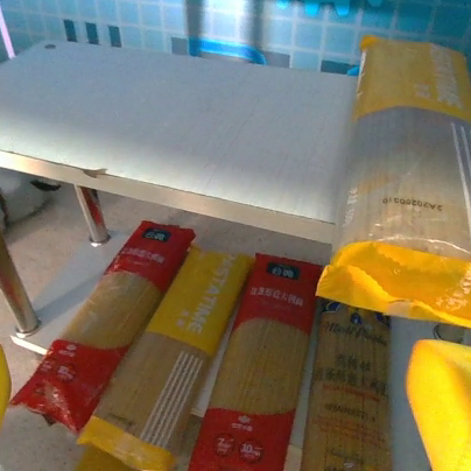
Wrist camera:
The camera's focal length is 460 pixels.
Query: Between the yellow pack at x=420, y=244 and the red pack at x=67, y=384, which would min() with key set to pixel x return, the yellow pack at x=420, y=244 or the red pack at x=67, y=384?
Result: The red pack
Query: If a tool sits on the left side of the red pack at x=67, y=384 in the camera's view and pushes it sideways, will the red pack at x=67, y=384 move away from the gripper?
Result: No
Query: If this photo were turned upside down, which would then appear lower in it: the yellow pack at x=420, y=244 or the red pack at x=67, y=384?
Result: The yellow pack
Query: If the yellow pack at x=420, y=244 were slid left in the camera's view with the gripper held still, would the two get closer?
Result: Yes
